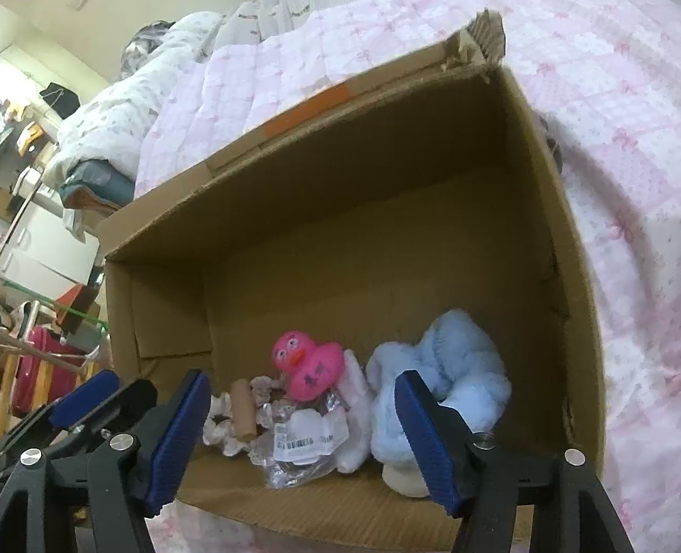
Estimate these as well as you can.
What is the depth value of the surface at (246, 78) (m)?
0.62 m

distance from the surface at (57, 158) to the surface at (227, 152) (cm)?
42 cm

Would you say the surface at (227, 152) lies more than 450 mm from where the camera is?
No

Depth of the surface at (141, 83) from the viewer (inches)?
23 in

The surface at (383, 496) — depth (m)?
0.15 m

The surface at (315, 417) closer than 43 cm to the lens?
Yes

